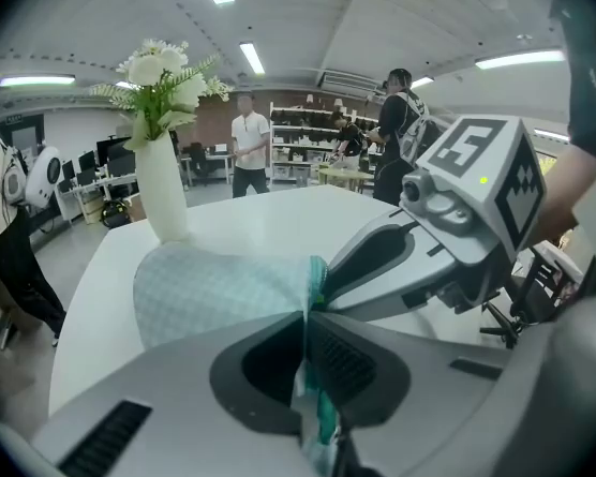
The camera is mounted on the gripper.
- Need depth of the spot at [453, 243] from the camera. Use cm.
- It's 7.8 centimeters away.
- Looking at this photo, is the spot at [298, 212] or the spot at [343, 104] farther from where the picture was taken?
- The more distant is the spot at [343, 104].
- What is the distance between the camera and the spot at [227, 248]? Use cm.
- Depth: 25.6 centimeters.
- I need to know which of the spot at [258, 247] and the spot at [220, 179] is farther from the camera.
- I think the spot at [220, 179].
